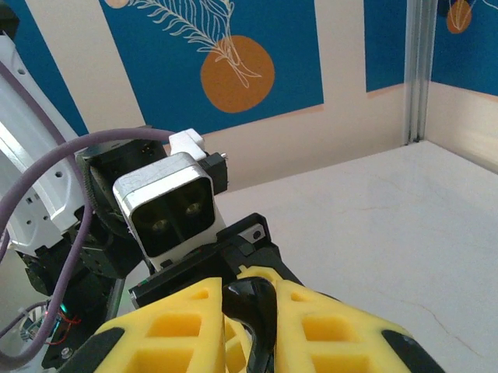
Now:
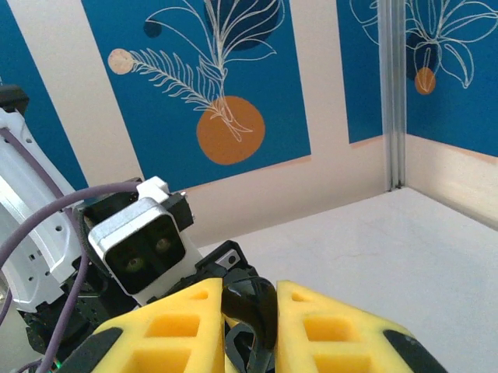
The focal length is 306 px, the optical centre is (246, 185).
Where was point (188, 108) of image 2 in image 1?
[191, 48]
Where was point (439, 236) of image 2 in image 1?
[457, 191]
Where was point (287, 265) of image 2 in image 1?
[293, 217]
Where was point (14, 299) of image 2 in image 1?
[12, 240]
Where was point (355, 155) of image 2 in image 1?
[371, 105]
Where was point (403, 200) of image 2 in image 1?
[421, 154]
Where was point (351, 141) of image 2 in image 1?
[368, 90]
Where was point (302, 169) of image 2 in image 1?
[313, 119]
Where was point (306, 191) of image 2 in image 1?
[316, 144]
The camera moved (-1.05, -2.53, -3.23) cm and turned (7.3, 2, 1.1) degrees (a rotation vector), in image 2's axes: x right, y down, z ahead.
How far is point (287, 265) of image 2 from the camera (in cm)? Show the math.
In image 1: (293, 217)
Lens distortion: small
Without the rotation = (293, 217) rotated by (-7.3, -2, -1.1) degrees = (284, 256)
Shift in y = 256 - 265 = -9 px, too small to triangulate
Depth ≈ 59.9 cm
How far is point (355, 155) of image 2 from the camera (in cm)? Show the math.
In image 1: (371, 105)
Lens distortion: small
Without the rotation = (371, 105) rotated by (-7.3, -2, -1.1) degrees = (355, 144)
Shift in y = 144 - 155 = -11 px
Pixels from centre = 144 - 185 = -41 px
Depth = (focal length * move down - pixels from centre * move ahead) / shift = (306 * (-2.53) - (-41) * (-3.23)) / (-11) = (-774.18 - 132.43) / (-11) = -906.61 / (-11) = 82.4 cm
